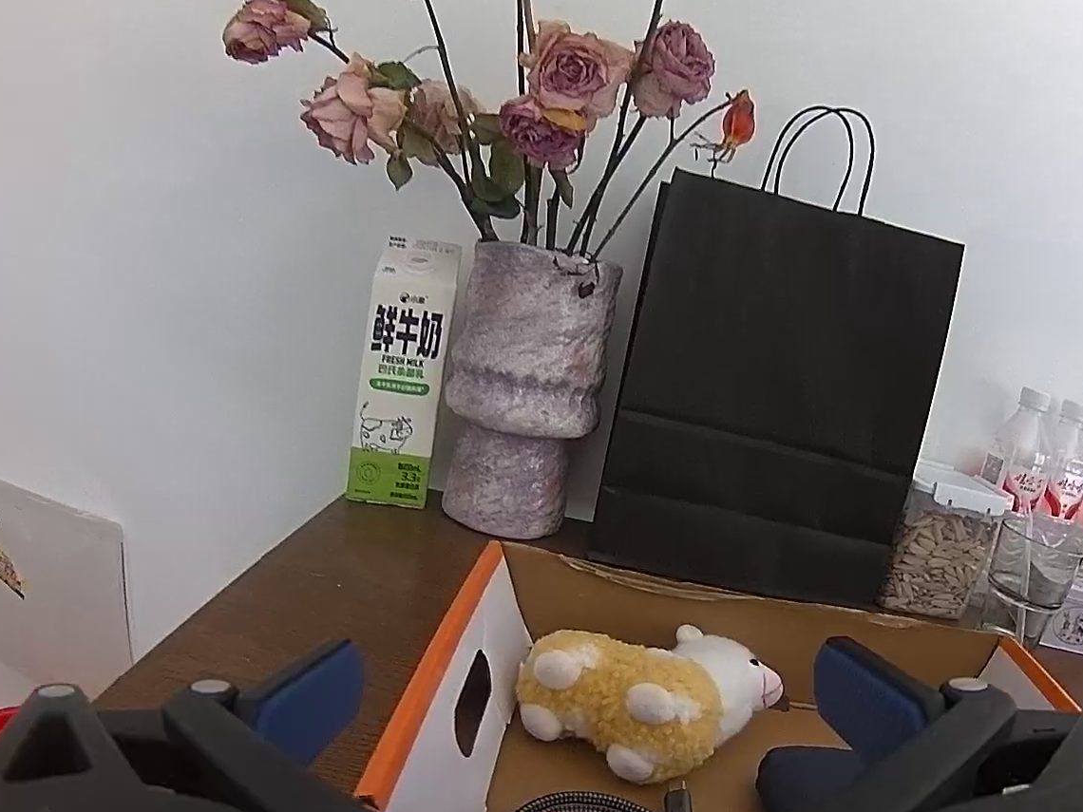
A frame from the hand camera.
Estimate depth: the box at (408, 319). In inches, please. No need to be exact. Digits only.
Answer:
23
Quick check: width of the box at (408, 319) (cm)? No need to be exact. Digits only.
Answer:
7
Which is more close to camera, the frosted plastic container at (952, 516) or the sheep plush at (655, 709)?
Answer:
sheep plush
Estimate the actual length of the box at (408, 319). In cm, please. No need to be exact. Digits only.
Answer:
23
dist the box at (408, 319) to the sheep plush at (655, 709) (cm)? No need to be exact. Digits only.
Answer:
40
